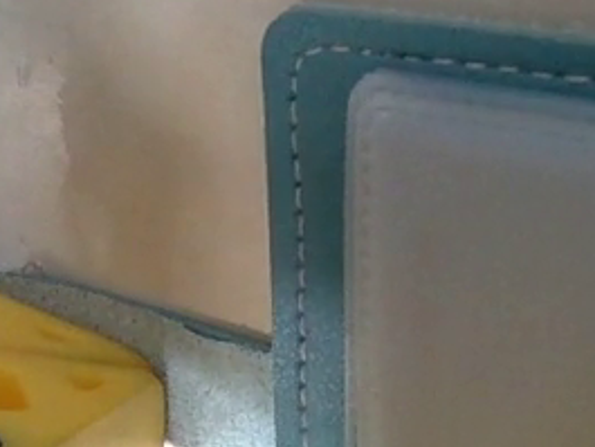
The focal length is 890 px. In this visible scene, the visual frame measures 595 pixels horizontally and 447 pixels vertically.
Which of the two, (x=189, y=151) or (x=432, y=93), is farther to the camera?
(x=189, y=151)

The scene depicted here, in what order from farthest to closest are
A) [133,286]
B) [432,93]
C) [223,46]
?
[133,286] > [223,46] > [432,93]

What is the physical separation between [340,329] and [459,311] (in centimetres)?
1.5

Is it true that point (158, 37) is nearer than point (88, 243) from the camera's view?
Yes

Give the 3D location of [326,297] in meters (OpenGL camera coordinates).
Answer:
(0.003, -0.008, -0.090)

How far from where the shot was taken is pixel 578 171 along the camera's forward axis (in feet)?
0.225

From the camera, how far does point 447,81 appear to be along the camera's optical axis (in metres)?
0.074

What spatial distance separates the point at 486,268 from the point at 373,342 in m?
0.016

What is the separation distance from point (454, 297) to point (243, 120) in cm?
3.2

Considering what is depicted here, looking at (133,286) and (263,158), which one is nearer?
(263,158)

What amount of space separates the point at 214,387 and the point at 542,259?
0.178 feet

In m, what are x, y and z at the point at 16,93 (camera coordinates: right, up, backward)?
(-0.036, 0.017, -0.117)

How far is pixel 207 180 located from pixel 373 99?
31mm

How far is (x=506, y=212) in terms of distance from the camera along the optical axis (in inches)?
2.89

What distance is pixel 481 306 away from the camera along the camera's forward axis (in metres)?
0.078

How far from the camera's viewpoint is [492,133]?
7.2 centimetres

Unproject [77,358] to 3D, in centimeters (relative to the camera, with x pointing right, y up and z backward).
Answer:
(-2.7, -1.7, -11.1)

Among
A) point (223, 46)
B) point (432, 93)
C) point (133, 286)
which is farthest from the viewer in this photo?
point (133, 286)

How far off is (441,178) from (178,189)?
40 mm

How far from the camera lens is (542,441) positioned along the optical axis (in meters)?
0.079

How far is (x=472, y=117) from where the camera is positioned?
0.073m

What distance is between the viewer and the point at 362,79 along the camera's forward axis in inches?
3.11

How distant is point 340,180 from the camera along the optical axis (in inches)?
3.32
